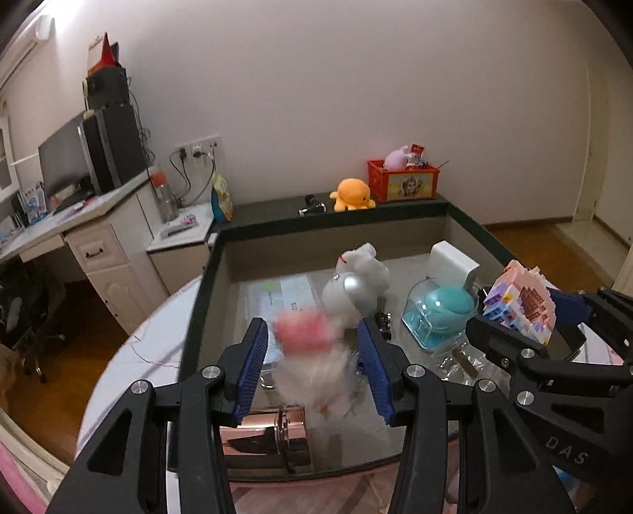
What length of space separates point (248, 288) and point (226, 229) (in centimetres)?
6.7

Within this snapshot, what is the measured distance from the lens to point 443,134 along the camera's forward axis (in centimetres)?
120.1

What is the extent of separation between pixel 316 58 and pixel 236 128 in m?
0.52

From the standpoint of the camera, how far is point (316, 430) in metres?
0.13

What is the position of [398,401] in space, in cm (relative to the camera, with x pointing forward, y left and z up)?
(6.7, -2.6, -4.6)

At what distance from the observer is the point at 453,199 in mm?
1454

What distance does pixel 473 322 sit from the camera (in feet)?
0.35

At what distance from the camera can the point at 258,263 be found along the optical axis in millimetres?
266

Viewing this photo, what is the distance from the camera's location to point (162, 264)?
37.82 inches

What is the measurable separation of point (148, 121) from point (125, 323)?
1.03m

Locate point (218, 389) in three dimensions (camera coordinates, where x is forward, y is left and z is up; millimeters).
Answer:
(69, 32, -43)

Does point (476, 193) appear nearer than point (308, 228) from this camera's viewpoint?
No

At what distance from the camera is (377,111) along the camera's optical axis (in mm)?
1101

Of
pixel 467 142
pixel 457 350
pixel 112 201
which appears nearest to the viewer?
pixel 457 350

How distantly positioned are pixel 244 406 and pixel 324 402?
0.118 feet

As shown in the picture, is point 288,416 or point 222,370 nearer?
point 222,370

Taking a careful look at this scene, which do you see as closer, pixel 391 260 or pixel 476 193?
pixel 391 260

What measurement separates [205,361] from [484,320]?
174 millimetres

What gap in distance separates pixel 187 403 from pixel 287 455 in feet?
0.22

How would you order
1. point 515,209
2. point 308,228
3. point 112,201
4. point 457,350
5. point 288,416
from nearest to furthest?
1. point 288,416
2. point 457,350
3. point 308,228
4. point 112,201
5. point 515,209

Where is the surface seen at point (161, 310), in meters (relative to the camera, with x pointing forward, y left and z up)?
(0.235, 0.172, -0.059)

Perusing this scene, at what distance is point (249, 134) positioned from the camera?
108.0 centimetres

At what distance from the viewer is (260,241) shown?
0.26 m
